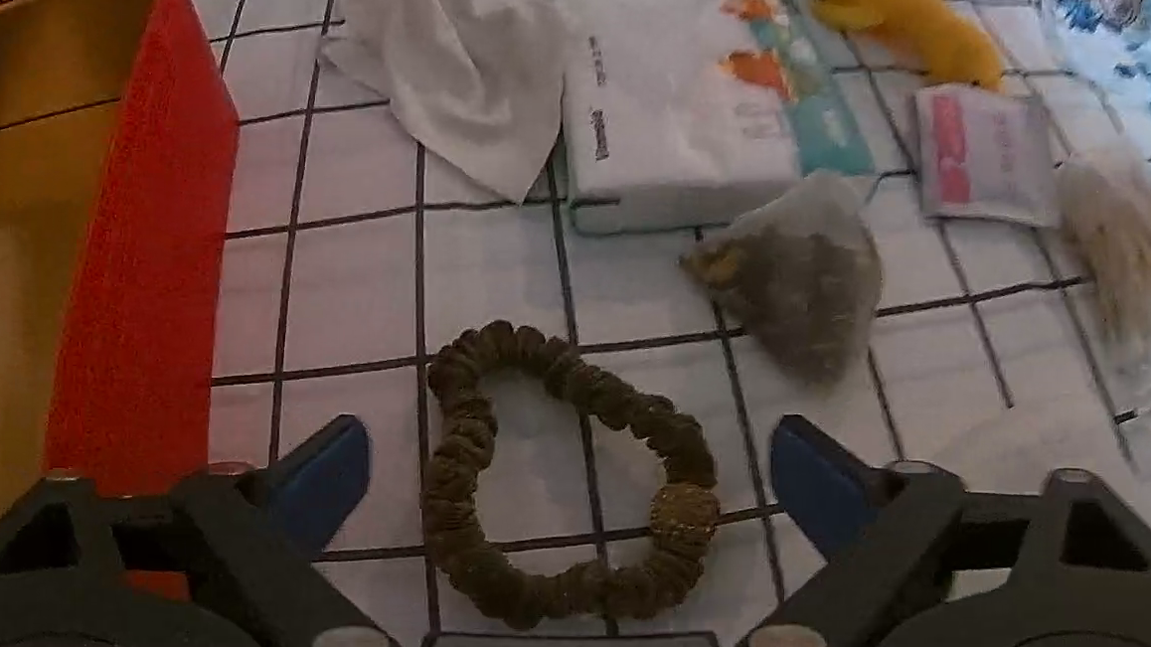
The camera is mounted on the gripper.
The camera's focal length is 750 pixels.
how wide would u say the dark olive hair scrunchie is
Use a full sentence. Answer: For the dark olive hair scrunchie, the width is 6.3 cm.
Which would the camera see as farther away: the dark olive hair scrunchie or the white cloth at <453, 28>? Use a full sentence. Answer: Between the dark olive hair scrunchie and the white cloth at <453, 28>, the object deeper in the scene is the white cloth.
